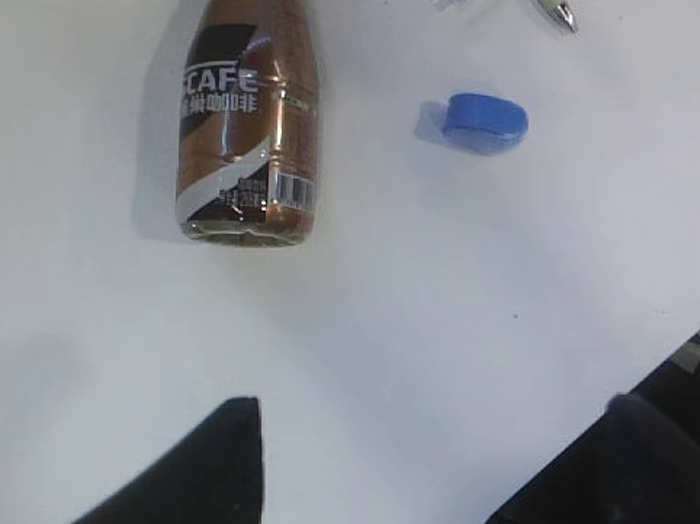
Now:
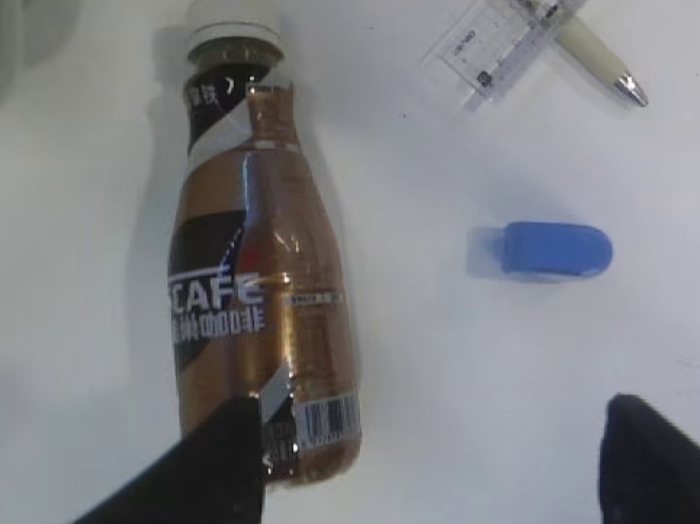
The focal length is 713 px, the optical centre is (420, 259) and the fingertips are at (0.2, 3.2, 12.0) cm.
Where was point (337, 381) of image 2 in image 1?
[303, 169]
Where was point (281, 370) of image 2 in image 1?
[263, 144]
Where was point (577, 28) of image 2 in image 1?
out of view
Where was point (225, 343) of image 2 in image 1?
[224, 116]
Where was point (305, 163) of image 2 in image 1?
[303, 11]
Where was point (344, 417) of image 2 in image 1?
[304, 195]
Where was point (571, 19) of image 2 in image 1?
out of view
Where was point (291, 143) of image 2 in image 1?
out of view
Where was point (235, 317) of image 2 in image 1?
[235, 98]
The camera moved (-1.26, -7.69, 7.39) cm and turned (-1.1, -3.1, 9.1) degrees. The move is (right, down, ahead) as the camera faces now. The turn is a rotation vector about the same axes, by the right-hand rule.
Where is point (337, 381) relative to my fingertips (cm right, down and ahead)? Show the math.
Same point in image 1: (303, 169)
Lens distortion: small
Without the rotation = (303, 169) rotated by (1.1, 3.1, -9.1) degrees = (328, 172)
Shift in y = 172 - 381 = -209 px
Pixels from centre = 172 - 259 = -87 px
Depth = (focal length × move down - pixels from centre × move ahead) / shift = (713 × (-7.69) - (-87) × 7.39) / (-209) = (-5482.97 - (-642.93)) / (-209) = -4840.04 / (-209) = 23.2 cm
Right of the camera = (x - centre x) × depth / focal length = (337 - 420) × 23.2 / 713 = -2.7 cm
Down from the camera = (y - centre y) × depth / focal length = (381 - 259) × 23.2 / 713 = 4.0 cm
Offset = (right, down, depth) - fingertips = (-2.7, 4.0, 23.2) - (0.2, 3.2, 12.0) = (-2.9, 0.8, 11.2) cm
Between the fingers? no
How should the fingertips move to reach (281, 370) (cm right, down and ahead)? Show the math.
Same point in image 1: (263, 144)
Lens distortion: small
Without the rotation = (263, 144) rotated by (1.1, 3.1, -9.1) degrees = (285, 154)
Shift in y = 154 - 370 = -216 px
Pixels from centre = 154 - 259 = -105 px
Depth = (focal length × move down - pixels from centre × move ahead) / shift = (713 × (-7.69) - (-105) × 7.39) / (-216) = (-5482.97 - (-775.95)) / (-216) = -4707.02 / (-216) = 21.8 cm
Right of the camera = (x - centre x) × depth / focal length = (281 - 420) × 21.8 / 713 = -4.2 cm
Down from the camera = (y - centre y) × depth / focal length = (370 - 259) × 21.8 / 713 = 3.4 cm
Offset = (right, down, depth) - fingertips = (-4.2, 3.4, 21.8) - (0.2, 3.2, 12.0) = (-4.4, 0.2, 9.8) cm
Between the fingers? no
